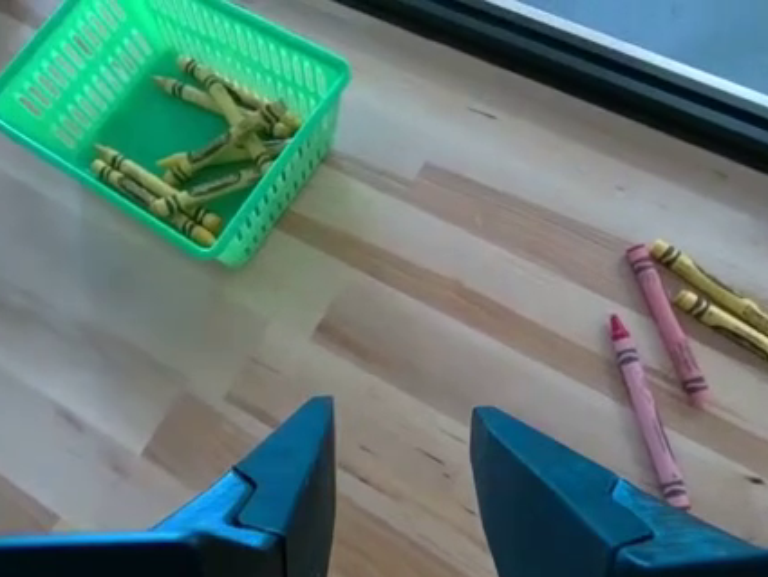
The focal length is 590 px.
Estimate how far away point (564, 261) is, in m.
0.293
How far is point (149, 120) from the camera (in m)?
0.333
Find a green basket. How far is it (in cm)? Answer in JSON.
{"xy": [73, 98], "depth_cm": 31.5}
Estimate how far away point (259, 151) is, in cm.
30.5
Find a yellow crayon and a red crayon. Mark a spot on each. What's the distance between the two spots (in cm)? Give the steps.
Yellow crayon: at (700, 308), depth ≈ 27.3 cm
Red crayon: at (687, 369), depth ≈ 26.7 cm
Gap in the image plane ≈ 3.0 cm
Depth gap = 27.3 - 26.7 = 0.6 cm
Distance = √(gap in the image plane² + depth gap²) = √(3.0² + 0.6²) = 3.1 cm
